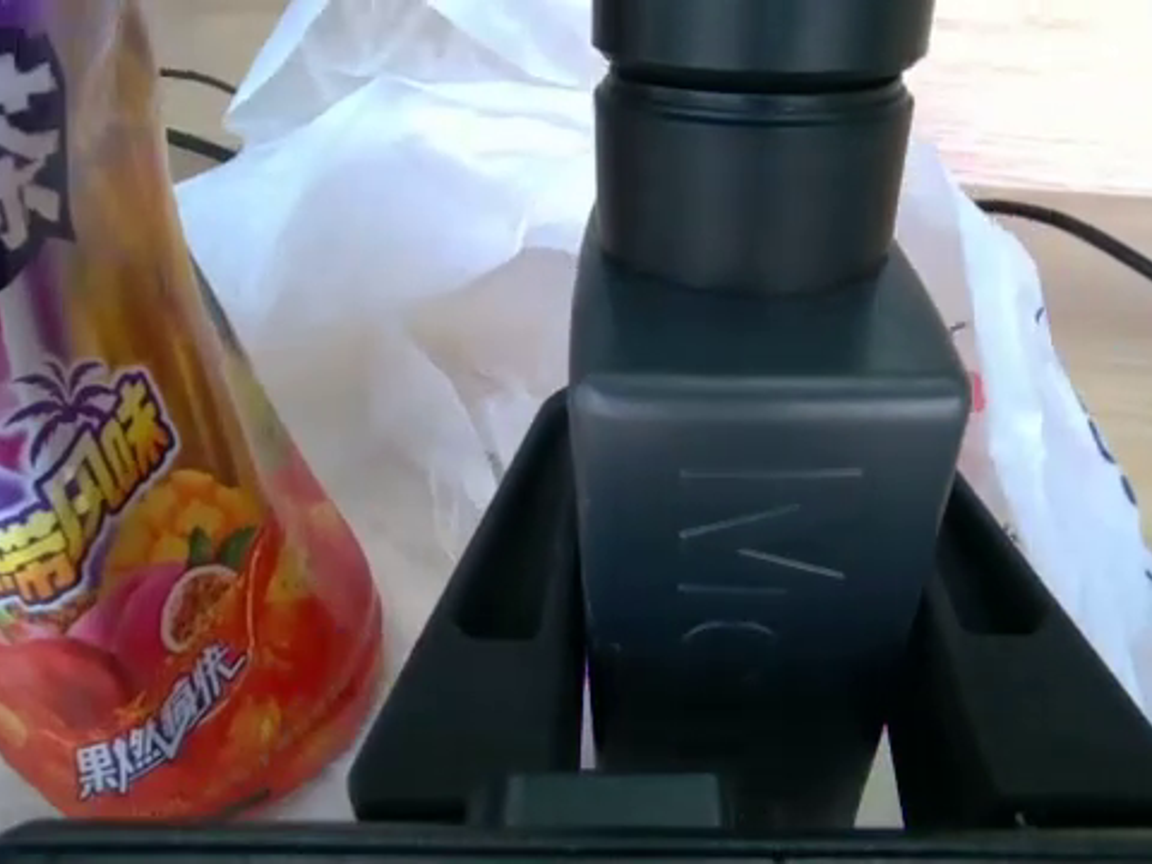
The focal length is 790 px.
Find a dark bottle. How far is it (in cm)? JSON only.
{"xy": [771, 394], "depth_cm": 6.5}
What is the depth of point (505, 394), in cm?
20.9
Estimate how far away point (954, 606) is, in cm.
8.7
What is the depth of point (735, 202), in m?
0.069
